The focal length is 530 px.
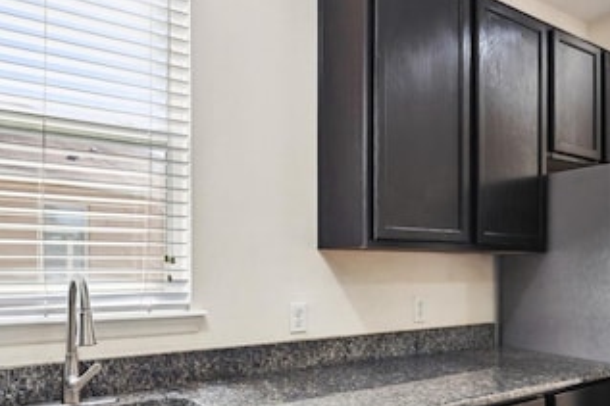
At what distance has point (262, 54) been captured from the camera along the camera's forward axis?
2.07 m

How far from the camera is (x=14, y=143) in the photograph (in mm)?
1618

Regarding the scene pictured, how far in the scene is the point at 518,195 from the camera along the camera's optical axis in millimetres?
2347

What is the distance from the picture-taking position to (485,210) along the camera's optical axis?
7.26ft

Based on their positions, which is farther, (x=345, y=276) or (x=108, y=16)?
(x=345, y=276)

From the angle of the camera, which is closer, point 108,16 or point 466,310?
point 108,16

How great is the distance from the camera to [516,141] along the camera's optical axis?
2353mm

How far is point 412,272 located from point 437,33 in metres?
1.00

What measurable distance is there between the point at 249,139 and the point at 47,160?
0.69 metres

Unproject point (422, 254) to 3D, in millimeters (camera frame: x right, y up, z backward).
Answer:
(543, -249, -2436)

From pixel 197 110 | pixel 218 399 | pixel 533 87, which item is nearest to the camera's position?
pixel 218 399

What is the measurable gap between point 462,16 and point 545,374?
56.3 inches

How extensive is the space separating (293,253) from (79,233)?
77cm

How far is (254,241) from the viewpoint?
1.97 meters

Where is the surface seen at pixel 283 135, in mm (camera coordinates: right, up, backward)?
(-80, 247, -2083)

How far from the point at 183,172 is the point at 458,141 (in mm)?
1073

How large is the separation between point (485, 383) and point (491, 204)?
0.78 metres

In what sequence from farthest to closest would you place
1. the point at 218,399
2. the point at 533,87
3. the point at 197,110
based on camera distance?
the point at 533,87 > the point at 197,110 > the point at 218,399

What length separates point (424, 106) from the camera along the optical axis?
205 centimetres

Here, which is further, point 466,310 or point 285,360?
point 466,310

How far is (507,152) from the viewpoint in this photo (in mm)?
2311

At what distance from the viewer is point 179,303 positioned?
1794 mm

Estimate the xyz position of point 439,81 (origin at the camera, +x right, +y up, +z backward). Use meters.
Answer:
(0.52, 0.45, -2.10)
